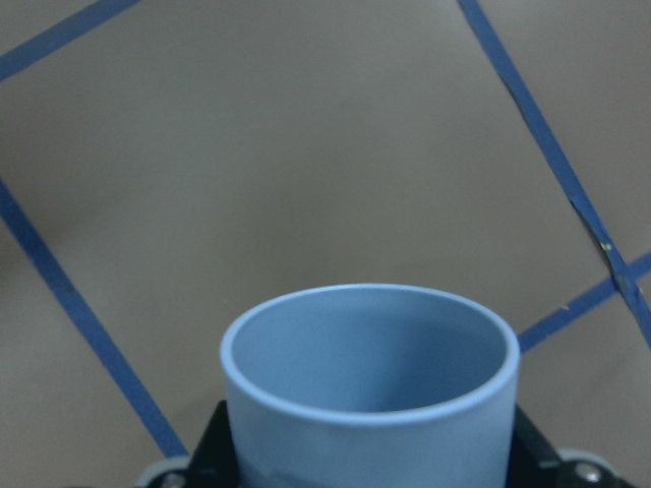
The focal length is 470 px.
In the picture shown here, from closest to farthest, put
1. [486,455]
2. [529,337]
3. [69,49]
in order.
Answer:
[486,455] → [69,49] → [529,337]

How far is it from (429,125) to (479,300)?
0.302 feet

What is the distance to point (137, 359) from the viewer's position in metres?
0.227

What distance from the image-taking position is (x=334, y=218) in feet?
0.763

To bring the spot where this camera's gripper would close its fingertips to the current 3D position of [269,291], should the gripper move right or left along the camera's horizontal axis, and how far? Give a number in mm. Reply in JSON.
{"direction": "left", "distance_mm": 40}

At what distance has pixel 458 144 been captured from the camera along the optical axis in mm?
237

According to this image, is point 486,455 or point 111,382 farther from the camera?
point 111,382

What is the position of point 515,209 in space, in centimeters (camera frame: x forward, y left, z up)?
(24.2, -9.6, 1.7)

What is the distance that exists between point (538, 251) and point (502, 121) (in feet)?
0.227

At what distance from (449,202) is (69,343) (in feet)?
0.641

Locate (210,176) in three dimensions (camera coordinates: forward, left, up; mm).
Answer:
(225, 56, 32)

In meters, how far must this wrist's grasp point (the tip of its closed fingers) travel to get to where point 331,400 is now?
0.067

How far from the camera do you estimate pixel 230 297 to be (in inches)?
9.04

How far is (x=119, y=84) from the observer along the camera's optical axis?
0.712 ft

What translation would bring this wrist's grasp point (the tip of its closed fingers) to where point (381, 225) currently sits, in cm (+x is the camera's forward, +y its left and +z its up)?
(7.5, -1.5, 6.7)

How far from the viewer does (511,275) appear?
0.243 m

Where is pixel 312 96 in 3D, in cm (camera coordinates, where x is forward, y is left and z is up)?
(22.8, 0.7, 7.1)

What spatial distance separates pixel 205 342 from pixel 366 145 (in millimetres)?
124

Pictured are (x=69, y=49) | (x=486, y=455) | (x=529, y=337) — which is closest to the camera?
(x=486, y=455)

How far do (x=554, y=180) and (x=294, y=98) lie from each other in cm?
13.9

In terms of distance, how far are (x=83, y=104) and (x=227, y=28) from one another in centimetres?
7.4

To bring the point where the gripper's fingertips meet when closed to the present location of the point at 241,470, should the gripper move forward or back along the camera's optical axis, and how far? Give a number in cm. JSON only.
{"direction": "back", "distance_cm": 3.5}

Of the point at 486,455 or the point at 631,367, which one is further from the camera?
the point at 631,367

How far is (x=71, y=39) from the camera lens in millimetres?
213

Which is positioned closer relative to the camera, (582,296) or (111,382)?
(111,382)

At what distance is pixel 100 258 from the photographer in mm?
222

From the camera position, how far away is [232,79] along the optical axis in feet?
0.732
